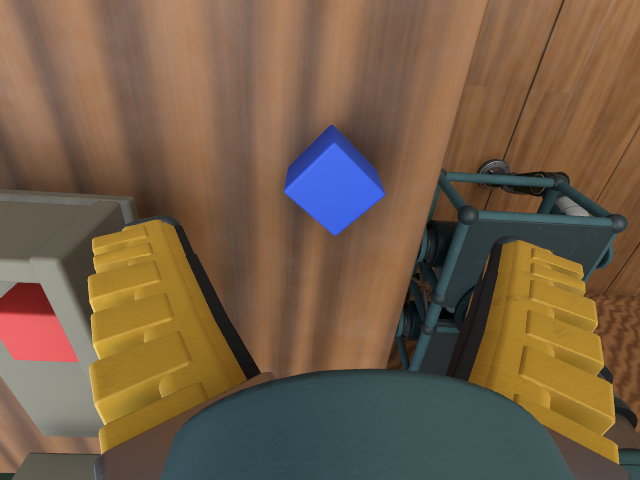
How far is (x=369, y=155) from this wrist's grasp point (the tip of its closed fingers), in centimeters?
13.1

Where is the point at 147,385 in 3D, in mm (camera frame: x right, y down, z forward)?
(-30, 25, 60)

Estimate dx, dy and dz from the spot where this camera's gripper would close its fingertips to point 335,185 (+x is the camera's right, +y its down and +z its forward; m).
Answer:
(0.003, -0.041, 0.080)

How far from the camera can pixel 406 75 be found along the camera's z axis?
0.659 ft

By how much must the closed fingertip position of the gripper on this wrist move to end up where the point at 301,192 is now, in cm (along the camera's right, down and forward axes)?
(-1.7, -3.8, 8.2)

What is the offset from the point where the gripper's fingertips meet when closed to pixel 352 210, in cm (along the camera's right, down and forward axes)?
(1.4, -2.8, 8.9)

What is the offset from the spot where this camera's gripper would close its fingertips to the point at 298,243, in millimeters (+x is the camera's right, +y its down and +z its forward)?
(-23, -7, 148)

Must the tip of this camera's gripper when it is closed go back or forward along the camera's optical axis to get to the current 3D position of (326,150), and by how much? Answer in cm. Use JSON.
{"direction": "forward", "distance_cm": 6.9}

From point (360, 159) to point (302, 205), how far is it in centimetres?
4.6

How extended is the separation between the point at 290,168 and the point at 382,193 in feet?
0.204

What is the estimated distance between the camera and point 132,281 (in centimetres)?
8.0

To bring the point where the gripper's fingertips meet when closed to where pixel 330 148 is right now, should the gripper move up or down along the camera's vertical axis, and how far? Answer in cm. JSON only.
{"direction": "up", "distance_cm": 5.9}

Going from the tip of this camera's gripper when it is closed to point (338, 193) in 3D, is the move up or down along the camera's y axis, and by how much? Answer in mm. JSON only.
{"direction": "up", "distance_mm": 37}

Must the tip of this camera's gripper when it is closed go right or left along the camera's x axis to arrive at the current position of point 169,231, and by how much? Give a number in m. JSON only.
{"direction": "left", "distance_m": 0.050}

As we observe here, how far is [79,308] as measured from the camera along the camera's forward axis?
14.5cm

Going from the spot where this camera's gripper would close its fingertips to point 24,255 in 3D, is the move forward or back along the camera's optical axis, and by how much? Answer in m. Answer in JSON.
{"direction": "forward", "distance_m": 0.019}

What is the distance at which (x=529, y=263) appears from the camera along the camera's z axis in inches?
3.90

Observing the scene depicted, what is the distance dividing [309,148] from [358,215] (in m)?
0.053

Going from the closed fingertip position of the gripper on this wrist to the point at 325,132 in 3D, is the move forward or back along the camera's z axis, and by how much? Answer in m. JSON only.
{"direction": "forward", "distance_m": 0.094}

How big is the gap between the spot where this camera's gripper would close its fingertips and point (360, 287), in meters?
0.178
